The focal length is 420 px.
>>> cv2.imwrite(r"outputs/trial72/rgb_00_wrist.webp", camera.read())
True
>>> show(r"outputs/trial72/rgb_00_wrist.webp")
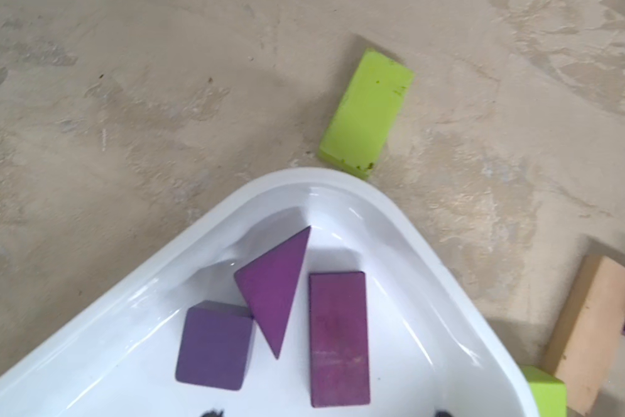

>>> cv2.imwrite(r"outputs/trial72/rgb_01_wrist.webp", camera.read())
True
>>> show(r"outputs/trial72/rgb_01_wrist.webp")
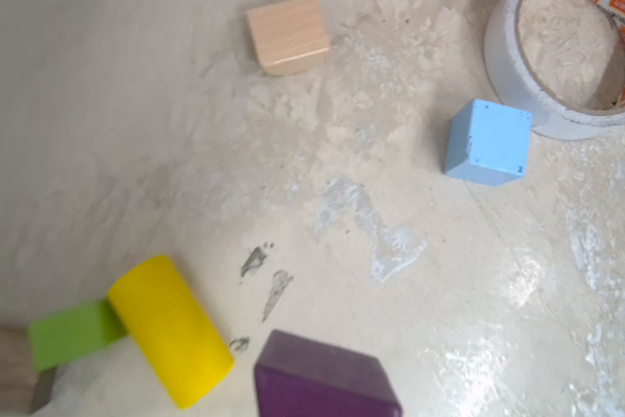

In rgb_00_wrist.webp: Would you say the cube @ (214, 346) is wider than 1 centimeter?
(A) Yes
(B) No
A
